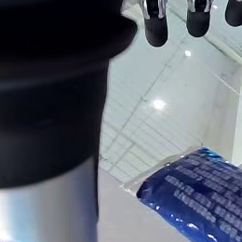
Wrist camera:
Order the point at column 41, row 190 and the point at column 235, row 172 by distance to the camera: which is closest?
[1] the point at column 235, row 172
[2] the point at column 41, row 190
=> [2]
Order the point at column 72, row 112 and the point at column 93, row 233 by distance to the camera: which is closest?
[1] the point at column 72, row 112
[2] the point at column 93, row 233
=> [1]
Tell me the distance between the camera and the point at column 32, row 194.
[1] 0.072 m
[2] 0.025 m
[3] 0.036 m
[4] 0.051 m
=> [1]
Distance of the point at column 32, row 180 from camera < 0.1 m?
[1] Yes
[2] No
=> [1]
the depth at the point at column 50, row 164?
[1] 0.070 m
[2] 0.148 m
=> [1]
